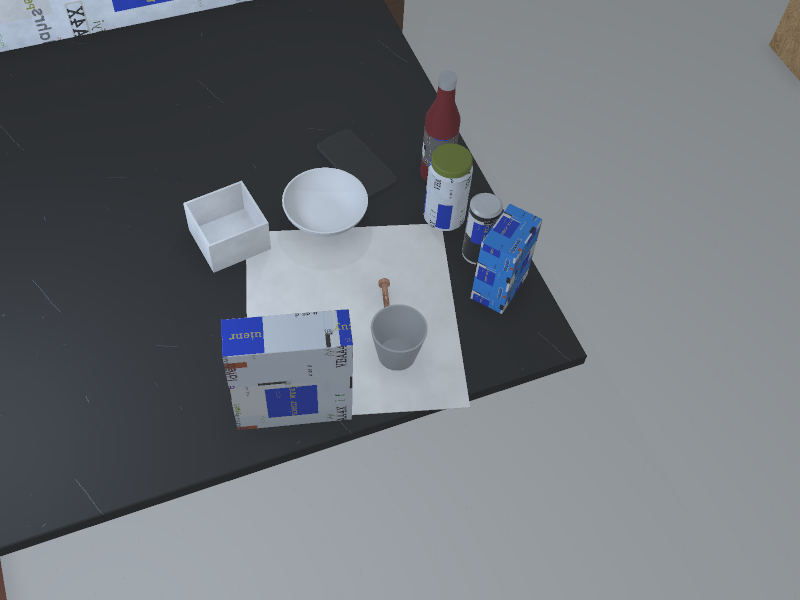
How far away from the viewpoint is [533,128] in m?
2.83

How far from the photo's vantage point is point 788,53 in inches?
118.73

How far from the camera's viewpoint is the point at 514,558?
6.851 ft

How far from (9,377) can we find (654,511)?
1433 millimetres

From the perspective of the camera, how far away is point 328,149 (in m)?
1.73

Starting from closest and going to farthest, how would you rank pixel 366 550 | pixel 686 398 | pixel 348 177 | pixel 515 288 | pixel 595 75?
pixel 515 288
pixel 348 177
pixel 366 550
pixel 686 398
pixel 595 75

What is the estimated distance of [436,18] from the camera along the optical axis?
3.09m

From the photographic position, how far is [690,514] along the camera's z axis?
2.17 m

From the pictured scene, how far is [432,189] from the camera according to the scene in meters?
1.57

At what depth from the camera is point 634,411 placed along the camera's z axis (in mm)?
2310

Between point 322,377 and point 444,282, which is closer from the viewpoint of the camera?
point 322,377

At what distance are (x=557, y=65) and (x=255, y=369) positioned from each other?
6.675 feet

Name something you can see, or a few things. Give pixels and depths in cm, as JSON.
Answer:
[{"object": "box", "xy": [505, 258], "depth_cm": 144.4}, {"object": "can", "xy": [480, 223], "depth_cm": 151.8}]

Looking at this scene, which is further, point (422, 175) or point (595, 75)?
point (595, 75)

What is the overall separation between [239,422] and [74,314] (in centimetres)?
34.9

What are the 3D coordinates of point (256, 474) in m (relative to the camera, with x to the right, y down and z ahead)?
(-0.330, 0.401, 2.169)

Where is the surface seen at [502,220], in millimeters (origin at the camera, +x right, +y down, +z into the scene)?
(160, -124, 1474)

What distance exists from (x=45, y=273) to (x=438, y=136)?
0.69m
